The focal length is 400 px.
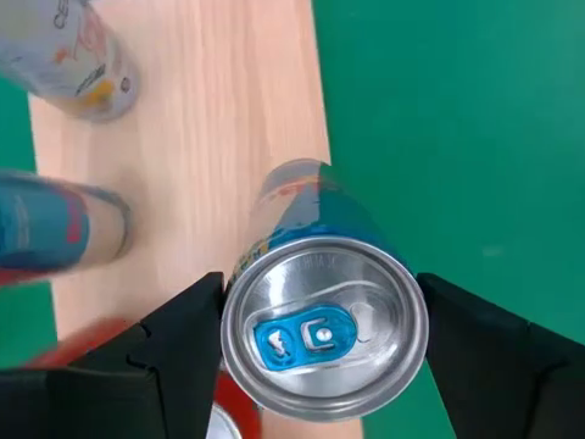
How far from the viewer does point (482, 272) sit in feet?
1.065

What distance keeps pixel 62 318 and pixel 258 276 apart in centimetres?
22.6

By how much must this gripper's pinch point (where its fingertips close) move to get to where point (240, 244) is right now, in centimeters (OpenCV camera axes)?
(-4.4, -0.3, 16.1)

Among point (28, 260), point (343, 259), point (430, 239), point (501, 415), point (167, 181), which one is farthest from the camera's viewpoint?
point (430, 239)

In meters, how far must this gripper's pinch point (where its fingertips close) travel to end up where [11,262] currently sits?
0.115

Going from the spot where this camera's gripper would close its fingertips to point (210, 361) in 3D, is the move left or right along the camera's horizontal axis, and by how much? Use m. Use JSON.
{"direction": "left", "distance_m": 0.026}

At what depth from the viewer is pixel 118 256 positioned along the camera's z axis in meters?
0.254

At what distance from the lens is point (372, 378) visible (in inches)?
4.15

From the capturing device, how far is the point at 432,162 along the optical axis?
325 mm

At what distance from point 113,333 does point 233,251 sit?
3.50 inches

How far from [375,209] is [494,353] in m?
0.253

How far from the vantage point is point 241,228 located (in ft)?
0.888

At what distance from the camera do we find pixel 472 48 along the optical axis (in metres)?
0.330

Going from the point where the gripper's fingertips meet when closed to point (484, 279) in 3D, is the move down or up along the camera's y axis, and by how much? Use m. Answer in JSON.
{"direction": "down", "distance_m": 0.030}

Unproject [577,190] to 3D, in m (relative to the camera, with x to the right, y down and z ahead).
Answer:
(0.238, -0.024, 0.331)

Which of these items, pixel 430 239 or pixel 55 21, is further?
pixel 430 239

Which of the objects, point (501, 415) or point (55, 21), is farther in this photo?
point (55, 21)

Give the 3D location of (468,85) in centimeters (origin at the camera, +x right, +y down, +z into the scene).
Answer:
(14.6, -11.1, 32.9)

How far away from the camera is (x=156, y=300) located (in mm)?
266

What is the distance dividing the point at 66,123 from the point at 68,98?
0.074 metres

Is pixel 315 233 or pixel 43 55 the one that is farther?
pixel 43 55

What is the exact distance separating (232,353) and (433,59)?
1.021ft

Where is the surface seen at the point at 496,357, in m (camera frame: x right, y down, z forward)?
(0.037, 0.025, 0.072)

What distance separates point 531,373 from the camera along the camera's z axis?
0.207 feet

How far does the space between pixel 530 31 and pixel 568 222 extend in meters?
0.164

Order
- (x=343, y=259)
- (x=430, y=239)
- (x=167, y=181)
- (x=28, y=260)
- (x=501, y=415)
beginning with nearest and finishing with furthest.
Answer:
(x=501, y=415) < (x=343, y=259) < (x=28, y=260) < (x=167, y=181) < (x=430, y=239)

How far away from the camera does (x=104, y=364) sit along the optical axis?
0.192 ft
